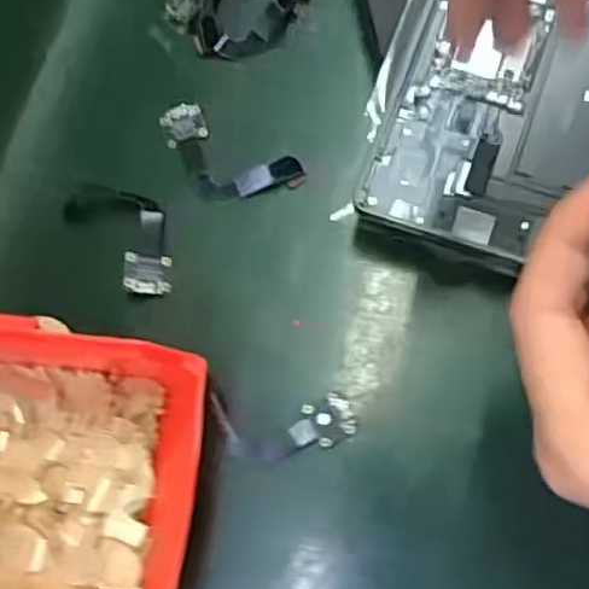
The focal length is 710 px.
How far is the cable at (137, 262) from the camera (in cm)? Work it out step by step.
Opposite edges: (78, 188), (168, 294)
Actual span ~ 6.6 cm
Apparent span = sqrt((168 - 78)**2 + (294 - 188)**2) = 139 px
Distance = focal length * actual span / apparent span = 710 * 6.6 / 139 = 33.7 cm
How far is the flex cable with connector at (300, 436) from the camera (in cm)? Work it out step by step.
Opposite edges: (217, 424), (357, 427)
Actual span ~ 6.2 cm
Apparent span = sqrt((357 - 217)**2 + (427 - 424)**2) = 140 px
Distance = focal length * actual span / apparent span = 710 * 6.2 / 140 = 31.4 cm
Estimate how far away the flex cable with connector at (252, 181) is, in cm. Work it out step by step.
Opposite edges: (161, 115), (297, 187)
Actual span ~ 7.4 cm
Apparent span = sqrt((297 - 161)**2 + (187 - 115)**2) = 154 px
Distance = focal length * actual span / apparent span = 710 * 7.4 / 154 = 34.1 cm
